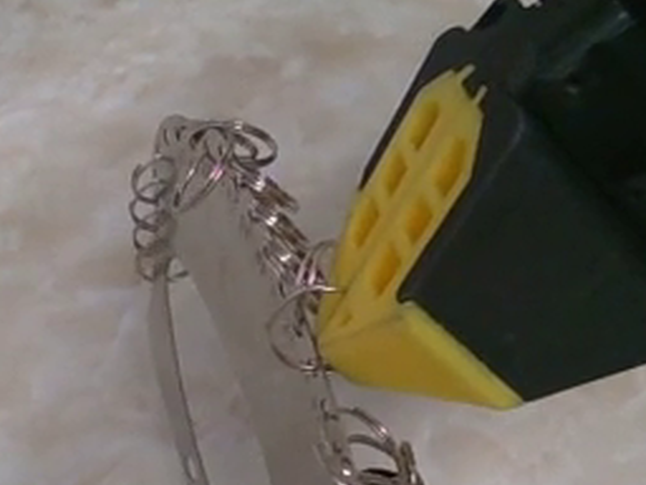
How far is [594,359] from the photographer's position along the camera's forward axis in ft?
0.64

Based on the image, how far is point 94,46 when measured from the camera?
52.6 centimetres

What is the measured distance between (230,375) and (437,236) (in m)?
0.20

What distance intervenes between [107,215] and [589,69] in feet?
0.97

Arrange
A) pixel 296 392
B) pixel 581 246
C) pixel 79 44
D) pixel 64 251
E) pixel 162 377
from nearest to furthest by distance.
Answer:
pixel 581 246 → pixel 296 392 → pixel 162 377 → pixel 64 251 → pixel 79 44

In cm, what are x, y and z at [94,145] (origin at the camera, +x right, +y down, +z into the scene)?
(-10.8, -4.6, 46.8)

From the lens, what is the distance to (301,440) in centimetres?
22.3

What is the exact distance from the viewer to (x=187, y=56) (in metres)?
0.51

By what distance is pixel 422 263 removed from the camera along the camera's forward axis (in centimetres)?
18.1

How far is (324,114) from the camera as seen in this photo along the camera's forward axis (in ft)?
1.54

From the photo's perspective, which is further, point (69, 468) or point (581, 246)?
point (69, 468)

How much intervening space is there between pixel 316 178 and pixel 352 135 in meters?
0.03

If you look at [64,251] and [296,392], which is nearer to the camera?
[296,392]

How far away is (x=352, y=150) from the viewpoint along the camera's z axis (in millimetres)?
449

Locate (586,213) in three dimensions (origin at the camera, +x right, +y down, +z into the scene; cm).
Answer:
(4.3, -0.4, 17.8)

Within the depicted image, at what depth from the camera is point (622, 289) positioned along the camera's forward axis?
18.6 cm

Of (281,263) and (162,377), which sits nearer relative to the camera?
(281,263)

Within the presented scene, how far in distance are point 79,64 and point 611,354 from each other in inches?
15.20

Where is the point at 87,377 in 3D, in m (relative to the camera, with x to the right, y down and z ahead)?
(-0.089, 0.051, 0.368)

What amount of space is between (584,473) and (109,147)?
10.14 inches

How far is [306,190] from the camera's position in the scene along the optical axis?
0.43 meters

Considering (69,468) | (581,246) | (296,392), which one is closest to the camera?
(581,246)

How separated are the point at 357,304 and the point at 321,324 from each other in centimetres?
1.5
